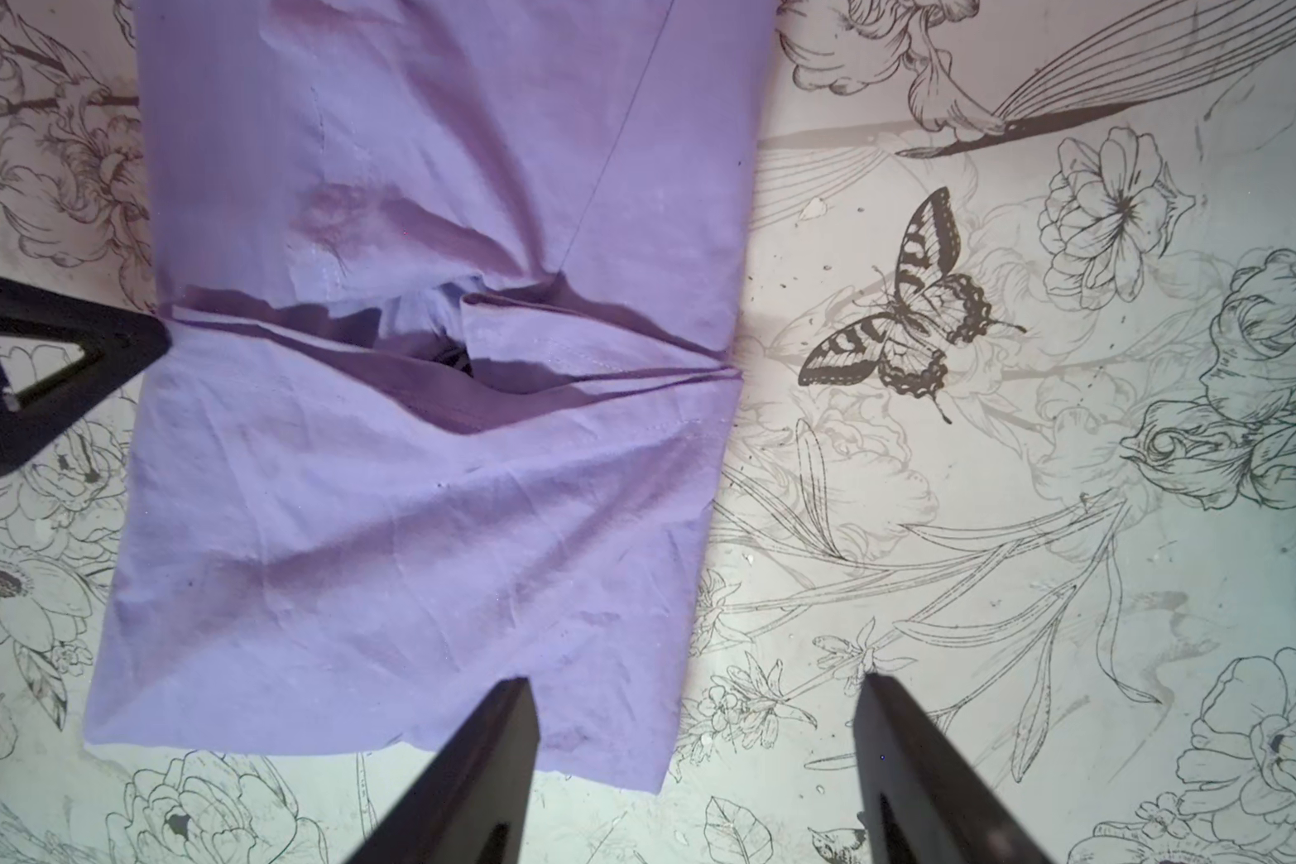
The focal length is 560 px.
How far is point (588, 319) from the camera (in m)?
0.224
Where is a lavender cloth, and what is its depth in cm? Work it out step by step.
Location: (451, 103)
Edge pixels: (162, 301), (726, 350)
Apparent size = sqrt((726 - 162)**2 + (350 - 301)**2) = 566 px
Real size ~ 24.1 cm
Distance from the camera = focal length * real size / apparent size = 560 * 24.1 / 566 = 23.8 cm
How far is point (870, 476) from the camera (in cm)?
24.5
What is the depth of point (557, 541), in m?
0.234
